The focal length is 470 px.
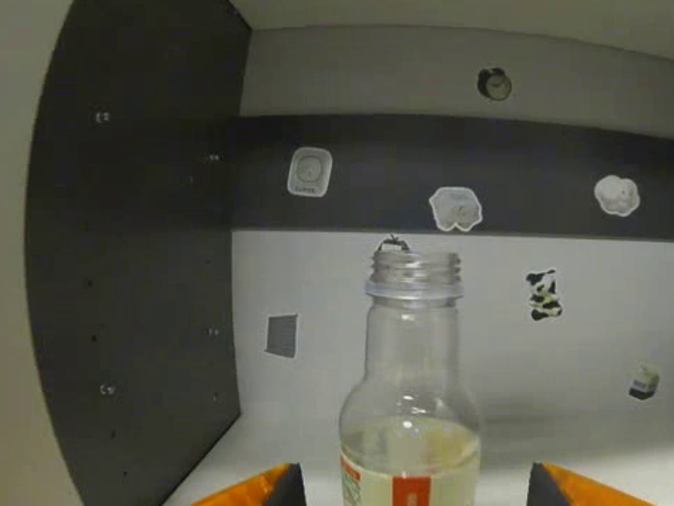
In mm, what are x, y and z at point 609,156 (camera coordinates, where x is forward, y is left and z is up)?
(352, -243, 105)

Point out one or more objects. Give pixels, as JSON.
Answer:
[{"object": "clear glass bottle", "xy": [409, 452]}]

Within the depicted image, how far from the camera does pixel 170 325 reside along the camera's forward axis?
28.8 cm

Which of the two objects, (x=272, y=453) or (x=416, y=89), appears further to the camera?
(x=416, y=89)

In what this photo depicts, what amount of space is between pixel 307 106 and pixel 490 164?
6.87 inches

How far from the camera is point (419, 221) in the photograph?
38.1 centimetres

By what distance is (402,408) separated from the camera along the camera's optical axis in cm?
15.2

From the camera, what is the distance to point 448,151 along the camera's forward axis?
14.81 inches

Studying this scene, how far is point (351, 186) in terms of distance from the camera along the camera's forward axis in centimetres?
38.9

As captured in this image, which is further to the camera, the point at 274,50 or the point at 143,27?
the point at 274,50

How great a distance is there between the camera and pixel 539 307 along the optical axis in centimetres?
36.8

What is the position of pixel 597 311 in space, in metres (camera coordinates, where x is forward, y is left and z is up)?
(0.360, -0.234, -0.059)

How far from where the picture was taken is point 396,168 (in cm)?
38.3

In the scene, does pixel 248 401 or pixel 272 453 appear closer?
pixel 272 453

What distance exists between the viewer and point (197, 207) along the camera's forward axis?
33.2 cm

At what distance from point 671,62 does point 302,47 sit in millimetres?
377

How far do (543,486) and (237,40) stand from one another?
42.4 cm

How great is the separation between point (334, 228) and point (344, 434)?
0.251 metres
